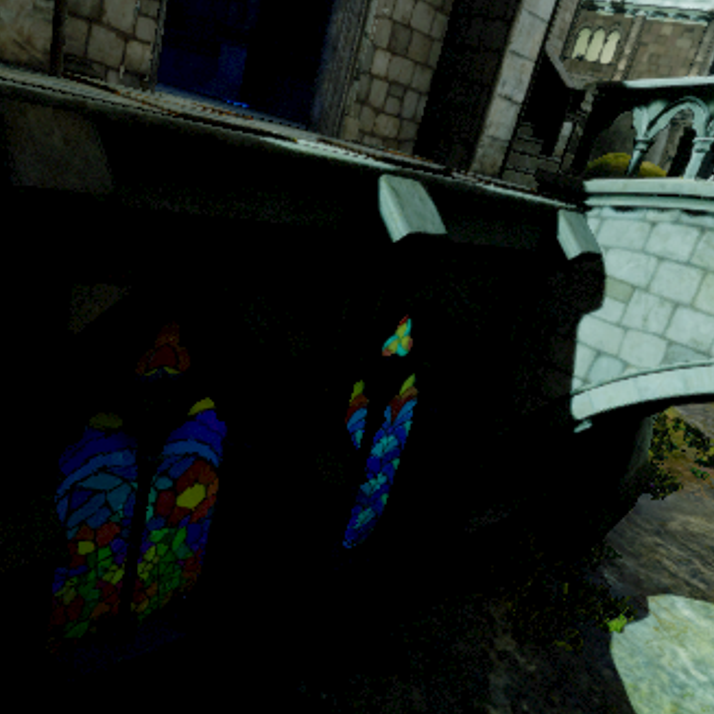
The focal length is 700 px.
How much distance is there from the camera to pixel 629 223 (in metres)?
8.68

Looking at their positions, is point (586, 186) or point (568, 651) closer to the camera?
point (586, 186)

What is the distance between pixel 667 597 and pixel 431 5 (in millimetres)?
10483

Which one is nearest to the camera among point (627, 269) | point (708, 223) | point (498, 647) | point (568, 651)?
point (708, 223)

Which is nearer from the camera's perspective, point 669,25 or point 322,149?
point 322,149

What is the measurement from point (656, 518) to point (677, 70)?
3478 cm

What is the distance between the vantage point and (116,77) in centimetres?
708

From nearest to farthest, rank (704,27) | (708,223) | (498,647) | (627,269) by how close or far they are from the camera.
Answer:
1. (708,223)
2. (627,269)
3. (498,647)
4. (704,27)

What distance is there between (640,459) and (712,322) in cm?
481

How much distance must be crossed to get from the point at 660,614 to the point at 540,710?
168 inches

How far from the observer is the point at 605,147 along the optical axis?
16354mm

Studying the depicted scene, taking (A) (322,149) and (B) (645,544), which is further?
(B) (645,544)

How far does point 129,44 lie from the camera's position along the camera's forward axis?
7.05 metres

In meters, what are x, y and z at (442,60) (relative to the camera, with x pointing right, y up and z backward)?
(1.14, 4.04, -10.20)

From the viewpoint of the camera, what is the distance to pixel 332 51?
9.18 meters

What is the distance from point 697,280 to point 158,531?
25.4 meters

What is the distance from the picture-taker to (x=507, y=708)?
28.2 ft

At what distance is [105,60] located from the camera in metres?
6.94

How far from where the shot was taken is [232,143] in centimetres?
486

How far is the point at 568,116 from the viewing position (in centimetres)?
1199

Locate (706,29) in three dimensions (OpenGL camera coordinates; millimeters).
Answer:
(18965, 17616, -41140)

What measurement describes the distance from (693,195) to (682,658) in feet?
24.3

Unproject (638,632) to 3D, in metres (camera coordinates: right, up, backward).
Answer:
(4.63, -4.60, -11.38)
